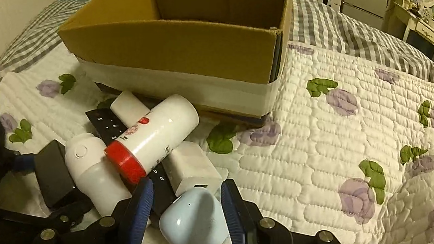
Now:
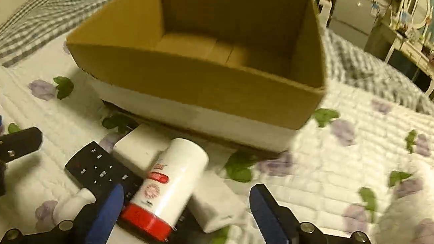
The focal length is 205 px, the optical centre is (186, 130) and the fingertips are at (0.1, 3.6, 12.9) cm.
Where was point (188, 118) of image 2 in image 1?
[171, 87]
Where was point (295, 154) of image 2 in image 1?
[281, 123]
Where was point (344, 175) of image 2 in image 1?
[341, 146]
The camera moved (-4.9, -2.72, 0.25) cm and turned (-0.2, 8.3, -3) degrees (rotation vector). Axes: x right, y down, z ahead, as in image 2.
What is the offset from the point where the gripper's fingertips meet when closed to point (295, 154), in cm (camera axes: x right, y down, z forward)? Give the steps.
Match in image 1: (281, 123)
Lens distortion: too large to triangulate
Estimated depth ≈ 19.2 cm
Right of the camera ≈ 11.4 cm
Down from the camera ≈ 2.5 cm
From the fingertips = (right, down, depth) - fingertips = (11.4, 2.5, 19.2) - (0.1, 3.6, 12.9) = (11.3, -1.1, 6.3) cm
Between the fingers? no
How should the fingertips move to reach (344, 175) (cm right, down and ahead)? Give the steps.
Match in image 1: (341, 146)
Lens distortion: too large to triangulate
Estimated depth ≈ 17.1 cm
Right of the camera ≈ 17.2 cm
Down from the camera ≈ 4.9 cm
From the fingertips = (right, down, depth) - fingertips = (17.2, 4.9, 17.1) - (0.1, 3.6, 12.9) = (17.1, 1.3, 4.2) cm
Between the fingers? no
